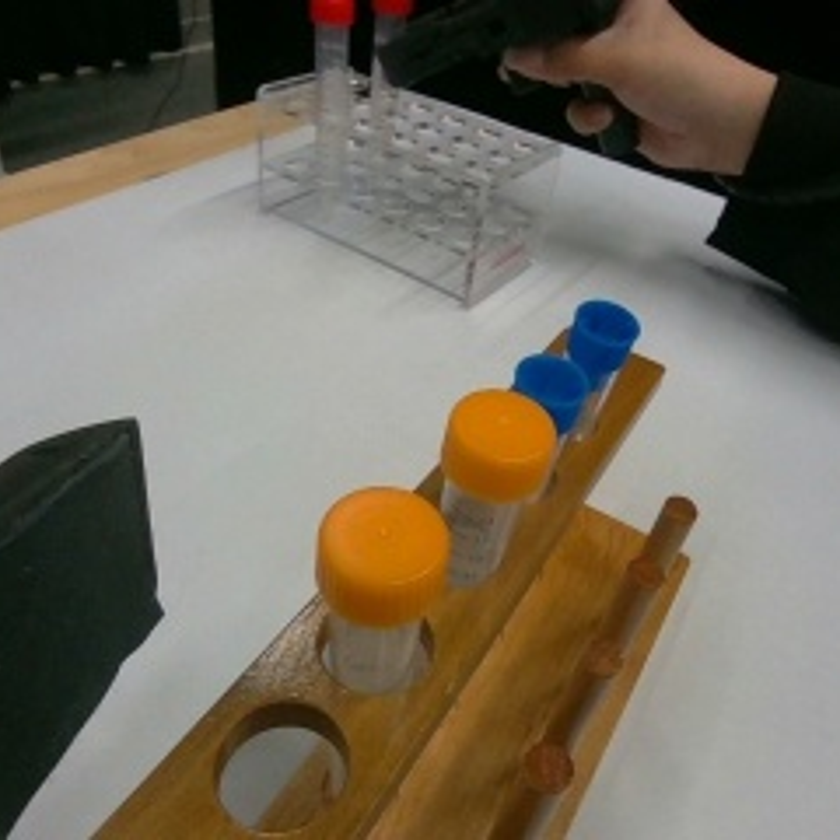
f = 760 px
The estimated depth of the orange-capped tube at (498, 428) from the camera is 5.7 inches.
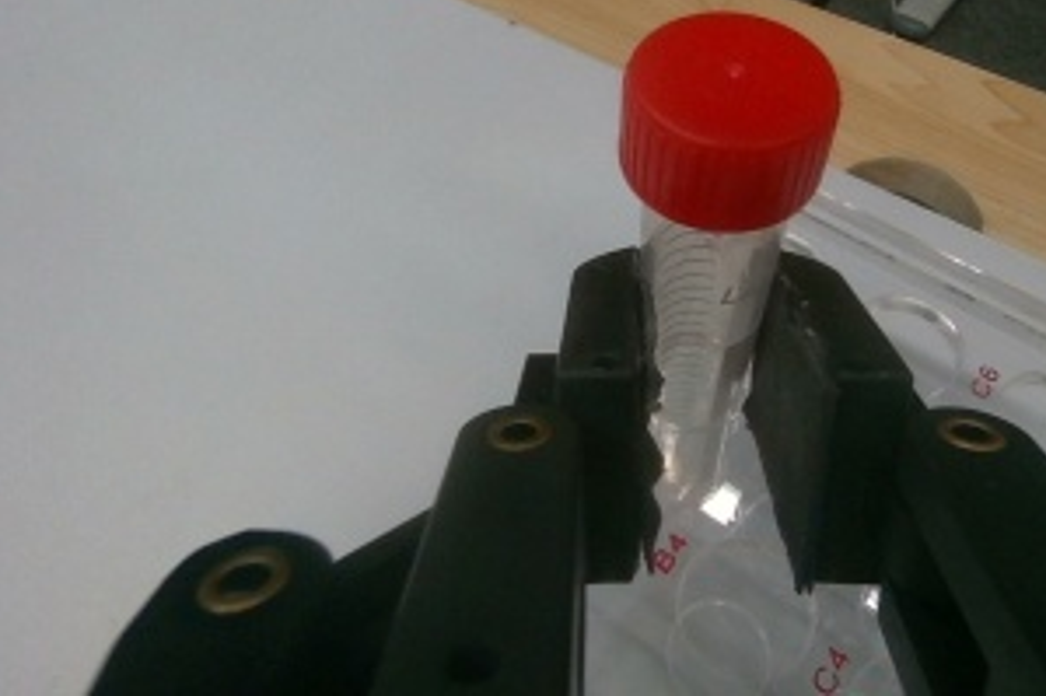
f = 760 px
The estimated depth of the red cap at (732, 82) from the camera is 2.3 inches.
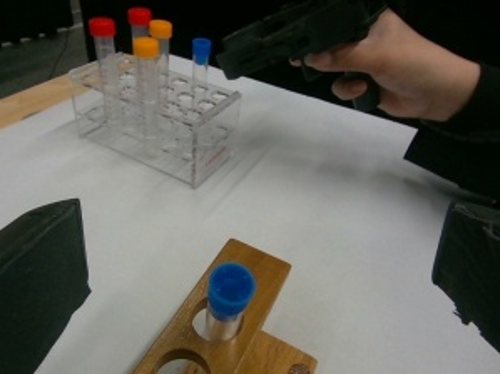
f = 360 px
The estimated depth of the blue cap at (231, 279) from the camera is 5.1 inches.
